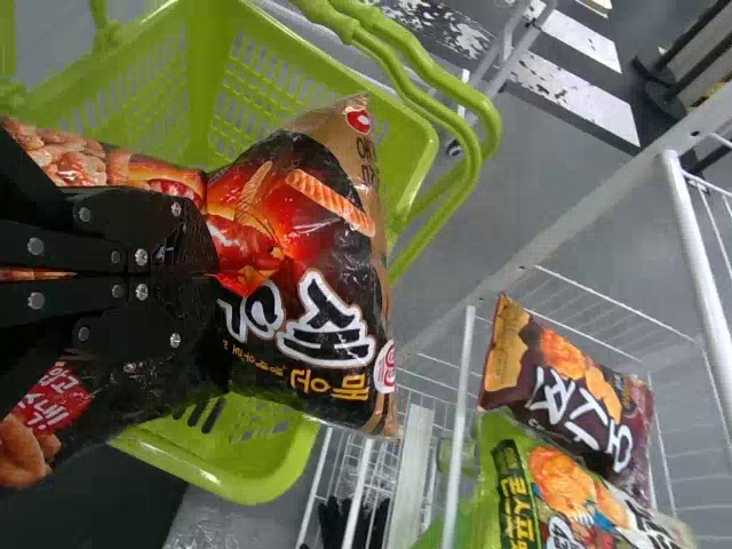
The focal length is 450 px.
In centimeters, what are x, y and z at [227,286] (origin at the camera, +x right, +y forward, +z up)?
(-6.0, 18.7, -0.6)

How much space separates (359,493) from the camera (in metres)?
0.662

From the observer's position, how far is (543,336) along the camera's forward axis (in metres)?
0.472

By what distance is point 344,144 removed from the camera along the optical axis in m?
0.206

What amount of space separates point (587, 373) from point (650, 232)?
2.033 meters

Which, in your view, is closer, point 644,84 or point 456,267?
point 456,267

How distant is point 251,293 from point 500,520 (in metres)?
0.310

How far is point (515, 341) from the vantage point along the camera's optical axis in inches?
18.24

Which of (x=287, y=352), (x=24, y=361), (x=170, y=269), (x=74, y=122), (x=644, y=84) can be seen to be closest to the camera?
(x=24, y=361)

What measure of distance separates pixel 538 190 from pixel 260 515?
5.338 feet

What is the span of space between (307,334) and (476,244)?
1528 millimetres

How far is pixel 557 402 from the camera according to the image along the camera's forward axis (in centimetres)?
43.8

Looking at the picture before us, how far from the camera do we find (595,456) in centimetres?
44.4

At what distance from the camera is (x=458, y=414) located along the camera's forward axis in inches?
18.30

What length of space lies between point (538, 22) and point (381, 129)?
3.766 ft

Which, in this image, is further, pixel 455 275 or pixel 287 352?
pixel 455 275

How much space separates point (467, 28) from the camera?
90.34 inches

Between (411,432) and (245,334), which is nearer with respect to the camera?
(245,334)

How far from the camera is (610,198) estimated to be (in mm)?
380

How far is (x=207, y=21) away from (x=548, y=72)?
2.506 metres

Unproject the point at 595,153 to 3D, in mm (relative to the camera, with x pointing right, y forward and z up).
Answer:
(1118, 2235, 591)

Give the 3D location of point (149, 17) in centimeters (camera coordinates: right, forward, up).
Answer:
(-16.1, 32.3, 18.5)

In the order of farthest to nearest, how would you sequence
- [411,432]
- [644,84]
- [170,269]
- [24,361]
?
[644,84], [411,432], [170,269], [24,361]
